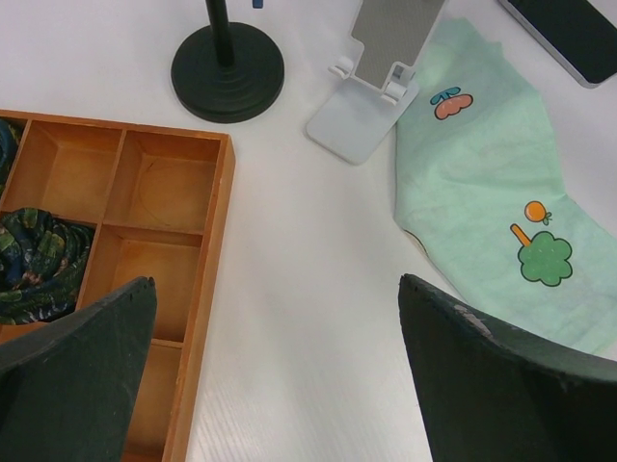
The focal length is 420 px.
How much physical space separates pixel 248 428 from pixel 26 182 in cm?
27.6

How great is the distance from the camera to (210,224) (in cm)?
31.8

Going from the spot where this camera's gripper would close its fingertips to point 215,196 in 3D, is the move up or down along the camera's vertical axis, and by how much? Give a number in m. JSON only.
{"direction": "up", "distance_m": 0.046}

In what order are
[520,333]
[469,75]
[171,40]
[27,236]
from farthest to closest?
[171,40], [469,75], [27,236], [520,333]

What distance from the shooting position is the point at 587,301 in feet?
1.171

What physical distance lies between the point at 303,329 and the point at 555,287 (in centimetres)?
21.4

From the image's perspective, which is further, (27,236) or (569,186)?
(569,186)

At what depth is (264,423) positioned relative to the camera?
322 millimetres

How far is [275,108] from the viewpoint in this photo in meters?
0.407

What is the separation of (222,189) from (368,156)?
142 mm

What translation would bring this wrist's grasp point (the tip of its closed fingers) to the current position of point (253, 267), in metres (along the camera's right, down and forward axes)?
(-0.037, 0.012, 0.209)

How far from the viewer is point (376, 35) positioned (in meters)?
0.340

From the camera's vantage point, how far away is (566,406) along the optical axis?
0.210ft

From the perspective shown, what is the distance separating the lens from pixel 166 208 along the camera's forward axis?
0.367m

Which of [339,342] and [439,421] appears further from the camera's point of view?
[339,342]

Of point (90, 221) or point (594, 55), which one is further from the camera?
point (594, 55)

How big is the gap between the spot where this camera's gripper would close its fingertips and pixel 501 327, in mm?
76

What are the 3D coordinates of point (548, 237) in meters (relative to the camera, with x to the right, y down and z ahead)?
(0.207, 0.005, 0.373)

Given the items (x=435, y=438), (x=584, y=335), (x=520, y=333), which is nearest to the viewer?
(x=520, y=333)

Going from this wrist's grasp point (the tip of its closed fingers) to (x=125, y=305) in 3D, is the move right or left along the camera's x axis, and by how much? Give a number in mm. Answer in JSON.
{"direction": "left", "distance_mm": 41}

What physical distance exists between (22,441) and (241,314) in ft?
0.917

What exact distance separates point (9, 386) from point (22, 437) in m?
0.011

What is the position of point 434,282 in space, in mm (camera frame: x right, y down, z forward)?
(107, 44, 363)

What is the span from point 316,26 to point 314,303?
0.291 metres

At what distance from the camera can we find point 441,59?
41.1 centimetres

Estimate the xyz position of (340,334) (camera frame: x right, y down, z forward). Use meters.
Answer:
(0.026, 0.085, 0.345)

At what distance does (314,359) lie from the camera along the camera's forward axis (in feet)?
1.110
